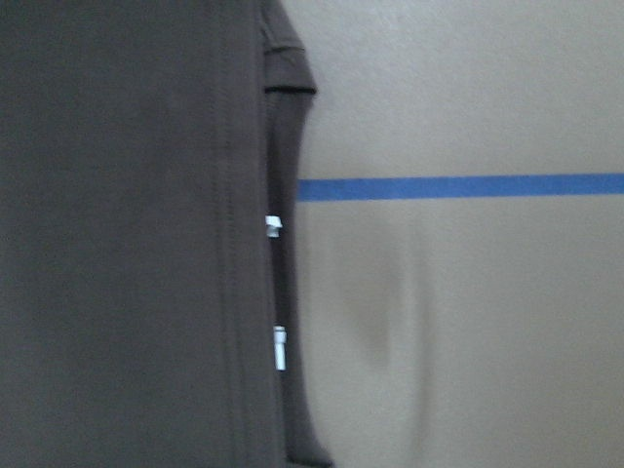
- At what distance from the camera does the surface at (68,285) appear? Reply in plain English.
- The surface at (68,285) is at a depth of 0.193 metres.
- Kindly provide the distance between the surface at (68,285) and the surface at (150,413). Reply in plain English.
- As the crow flies, the surface at (68,285) to the surface at (150,413) is 0.066 metres.
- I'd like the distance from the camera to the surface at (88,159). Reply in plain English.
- The range from the camera to the surface at (88,159) is 0.196 metres.
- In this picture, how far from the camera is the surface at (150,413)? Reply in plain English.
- The range from the camera to the surface at (150,413) is 0.194 metres.
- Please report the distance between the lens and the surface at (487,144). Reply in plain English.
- The depth of the surface at (487,144) is 0.211 metres.
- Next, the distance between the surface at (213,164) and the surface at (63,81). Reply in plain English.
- The actual distance between the surface at (213,164) and the surface at (63,81) is close to 0.074 metres.
